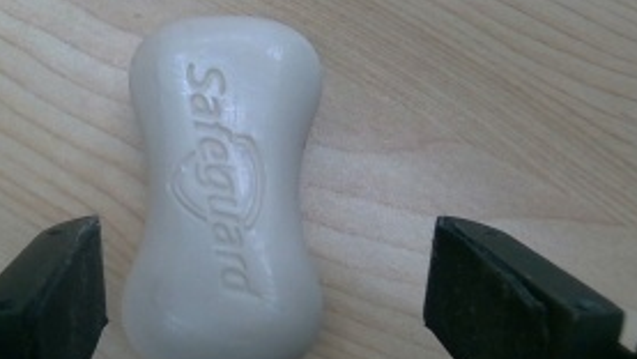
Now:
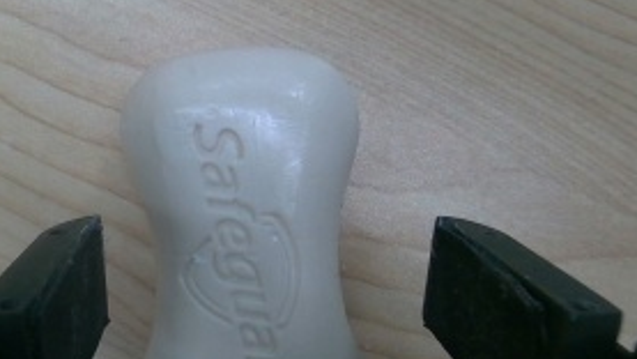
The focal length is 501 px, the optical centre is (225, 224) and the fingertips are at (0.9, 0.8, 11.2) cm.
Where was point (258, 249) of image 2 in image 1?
[232, 164]
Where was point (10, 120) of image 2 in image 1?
[36, 73]
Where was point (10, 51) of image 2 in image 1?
[42, 18]
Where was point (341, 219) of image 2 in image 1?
[304, 166]
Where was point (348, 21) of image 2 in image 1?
[321, 13]
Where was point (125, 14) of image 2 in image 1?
out of view
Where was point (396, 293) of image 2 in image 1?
[347, 236]
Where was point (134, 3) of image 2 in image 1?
out of view
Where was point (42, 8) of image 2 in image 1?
out of view
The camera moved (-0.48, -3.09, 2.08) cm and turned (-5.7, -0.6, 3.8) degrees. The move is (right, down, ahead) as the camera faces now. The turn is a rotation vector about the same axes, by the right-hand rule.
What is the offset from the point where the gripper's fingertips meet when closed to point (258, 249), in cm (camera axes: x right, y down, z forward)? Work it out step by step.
Same point in image 1: (232, 164)
Lens distortion: small
With the camera's turn undone = (232, 164) rotated by (5.7, 0.6, -3.8) degrees = (232, 112)
Shift in y = 112 - 249 = -137 px
Pixels from centre = 112 - 224 = -112 px
Depth = (focal length * move down - pixels from centre * move ahead) / shift = (501 * (-3.09) - (-112) * 2.08) / (-137) = (-1548.09 - (-232.96)) / (-137) = -1315.13 / (-137) = 9.6 cm
Right of the camera = (x - centre x) * depth / focal length = (258 - 225) * 9.6 / 501 = 0.6 cm
Down from the camera = (y - centre y) * depth / focal length = (249 - 224) * 9.6 / 501 = 0.5 cm
From the fingertips = (right, down, depth) - fingertips = (0.6, 0.5, 9.6) - (0.9, 0.8, 11.2) = (-0.3, -0.3, -1.6) cm
Between the fingers? yes
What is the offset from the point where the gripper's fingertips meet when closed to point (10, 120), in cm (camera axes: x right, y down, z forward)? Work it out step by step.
Same point in image 1: (36, 73)
Lens distortion: small
With the camera's turn undone = (36, 73) rotated by (5.7, 0.6, -3.8) degrees = (24, 31)
Shift in y = 31 - 120 = -89 px
Pixels from centre = 31 - 224 = -193 px
Depth = (focal length * move down - pixels from centre * move ahead) / shift = (501 * (-3.09) - (-193) * 2.08) / (-89) = (-1548.09 - (-401.44)) / (-89) = -1146.65 / (-89) = 12.9 cm
Right of the camera = (x - centre x) * depth / focal length = (10 - 225) * 12.9 / 501 = -5.5 cm
Down from the camera = (y - centre y) * depth / focal length = (120 - 224) * 12.9 / 501 = -2.7 cm
From the fingertips = (right, down, depth) - fingertips = (-5.5, -2.7, 12.9) - (0.9, 0.8, 11.2) = (-6.4, -3.5, 1.7) cm
Between the fingers? no
